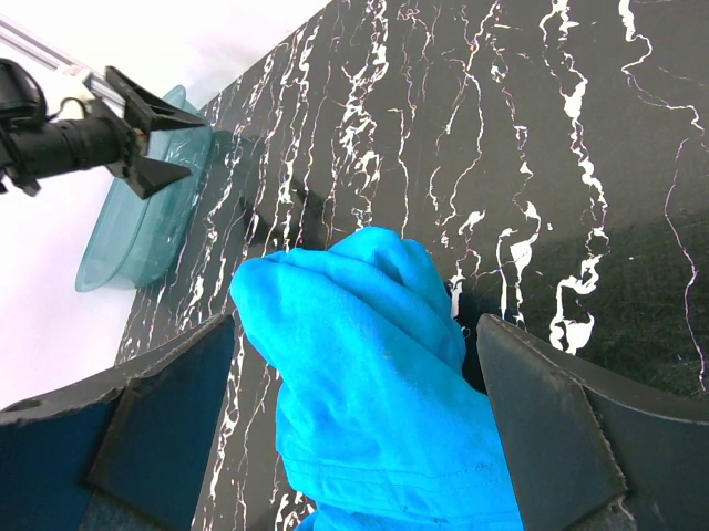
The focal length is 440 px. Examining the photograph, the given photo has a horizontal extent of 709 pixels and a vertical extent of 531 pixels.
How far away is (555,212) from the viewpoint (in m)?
0.266

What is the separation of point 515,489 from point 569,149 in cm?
22.8

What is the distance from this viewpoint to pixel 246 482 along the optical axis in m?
0.377

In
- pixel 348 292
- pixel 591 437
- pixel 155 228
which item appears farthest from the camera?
pixel 155 228

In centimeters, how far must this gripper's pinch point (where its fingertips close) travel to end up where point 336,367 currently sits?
8.3

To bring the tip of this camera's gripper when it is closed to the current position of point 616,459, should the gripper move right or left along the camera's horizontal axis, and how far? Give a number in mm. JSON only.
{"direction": "right", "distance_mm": 44}

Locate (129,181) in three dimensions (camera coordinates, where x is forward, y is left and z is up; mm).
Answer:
(552, 295, 113)

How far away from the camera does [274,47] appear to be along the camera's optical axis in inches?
27.39

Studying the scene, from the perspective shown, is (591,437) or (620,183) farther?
(620,183)

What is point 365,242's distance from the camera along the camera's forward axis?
0.255 m

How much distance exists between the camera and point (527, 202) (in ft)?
0.926

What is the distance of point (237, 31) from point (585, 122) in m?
0.594

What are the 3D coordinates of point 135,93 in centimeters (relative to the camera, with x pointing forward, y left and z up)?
(51.1, 26.5, 21.0)

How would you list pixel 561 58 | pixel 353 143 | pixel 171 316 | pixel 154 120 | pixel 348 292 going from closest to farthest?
pixel 348 292 → pixel 561 58 → pixel 353 143 → pixel 154 120 → pixel 171 316

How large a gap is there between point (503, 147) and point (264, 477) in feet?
1.067

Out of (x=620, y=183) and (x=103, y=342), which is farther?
(x=103, y=342)

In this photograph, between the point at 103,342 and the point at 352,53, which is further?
the point at 103,342

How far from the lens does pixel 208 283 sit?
0.560 meters

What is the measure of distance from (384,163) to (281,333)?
0.210 meters

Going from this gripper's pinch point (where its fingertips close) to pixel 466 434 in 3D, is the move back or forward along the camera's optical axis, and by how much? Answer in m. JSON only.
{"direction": "forward", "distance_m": 0.037}

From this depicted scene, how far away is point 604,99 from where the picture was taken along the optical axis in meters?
0.270

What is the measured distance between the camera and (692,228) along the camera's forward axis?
8.39 inches

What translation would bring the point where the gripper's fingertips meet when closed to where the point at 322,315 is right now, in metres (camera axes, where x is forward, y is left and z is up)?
(0.085, 0.018, -0.005)

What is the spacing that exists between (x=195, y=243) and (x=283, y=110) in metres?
0.231

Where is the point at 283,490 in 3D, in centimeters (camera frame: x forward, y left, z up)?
(34.3, 6.0, -17.5)

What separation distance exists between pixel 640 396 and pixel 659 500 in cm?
2.1

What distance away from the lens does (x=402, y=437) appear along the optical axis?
0.203 m
